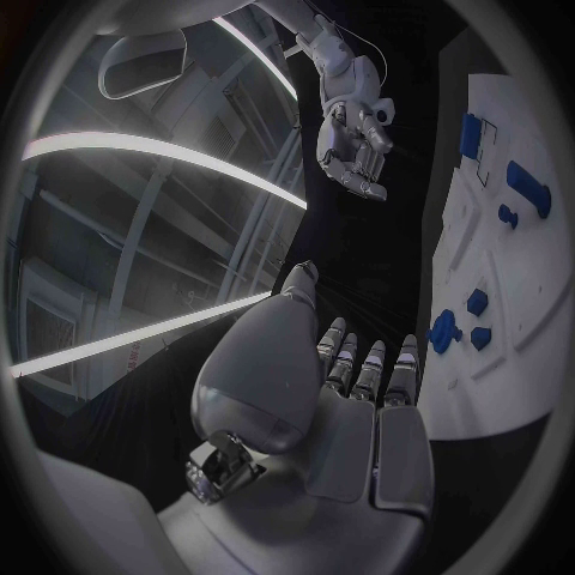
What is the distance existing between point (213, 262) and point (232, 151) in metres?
1.511

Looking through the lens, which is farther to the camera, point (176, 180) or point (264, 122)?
point (264, 122)

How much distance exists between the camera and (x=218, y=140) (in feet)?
6.590

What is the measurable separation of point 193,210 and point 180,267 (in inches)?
26.89

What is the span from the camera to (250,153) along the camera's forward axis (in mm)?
2426

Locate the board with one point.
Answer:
[527,298]

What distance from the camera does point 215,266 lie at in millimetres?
2421

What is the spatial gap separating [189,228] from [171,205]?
0.368 m

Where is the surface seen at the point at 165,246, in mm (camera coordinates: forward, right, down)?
(1819, -1684, -456)

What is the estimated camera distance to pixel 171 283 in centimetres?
205.3

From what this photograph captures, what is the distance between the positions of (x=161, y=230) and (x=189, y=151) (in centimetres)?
106.2

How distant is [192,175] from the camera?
1832 millimetres

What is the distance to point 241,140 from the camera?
88.56 inches

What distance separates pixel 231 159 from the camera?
2233mm

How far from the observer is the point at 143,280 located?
5.736 ft

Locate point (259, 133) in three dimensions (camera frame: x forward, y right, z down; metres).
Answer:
(2.366, -0.538, -2.181)
